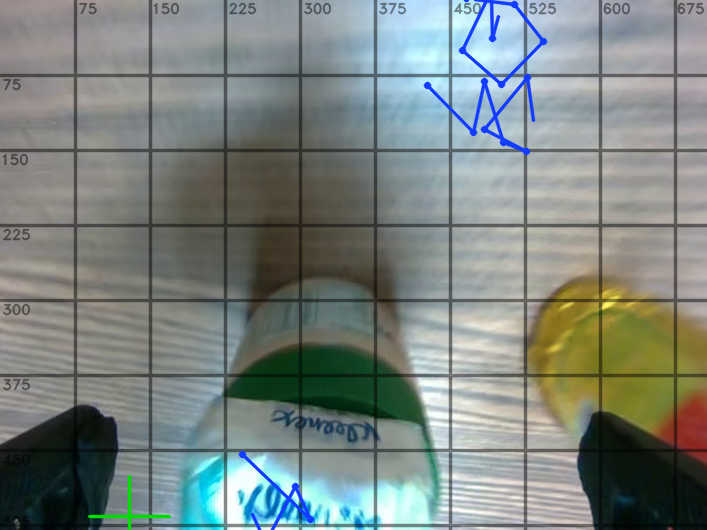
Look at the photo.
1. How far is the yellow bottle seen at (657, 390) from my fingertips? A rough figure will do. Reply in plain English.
Measured from the fingertips, the yellow bottle seen at (657, 390) is 10 centimetres away.
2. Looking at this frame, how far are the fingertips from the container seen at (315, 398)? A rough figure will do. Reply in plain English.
Distance from the fingertips to the container seen at (315, 398): 2 centimetres.
